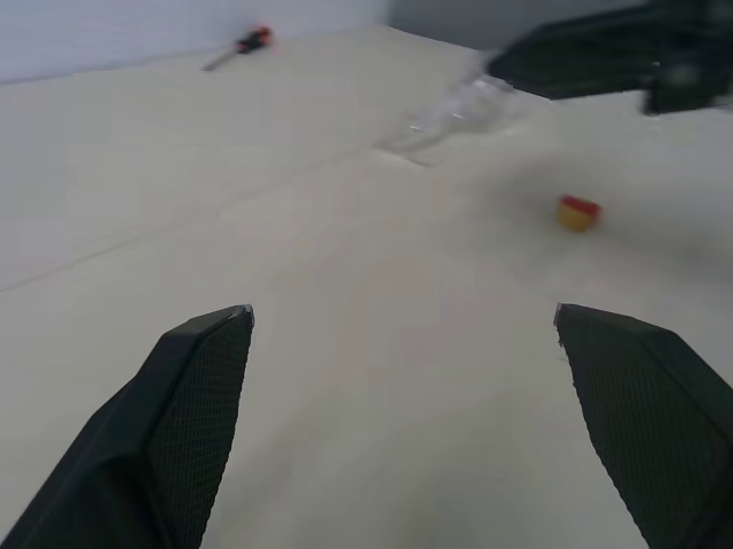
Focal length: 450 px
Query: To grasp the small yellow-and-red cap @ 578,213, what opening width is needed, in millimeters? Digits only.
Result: 27
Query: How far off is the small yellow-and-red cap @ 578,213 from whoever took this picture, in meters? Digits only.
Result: 0.311
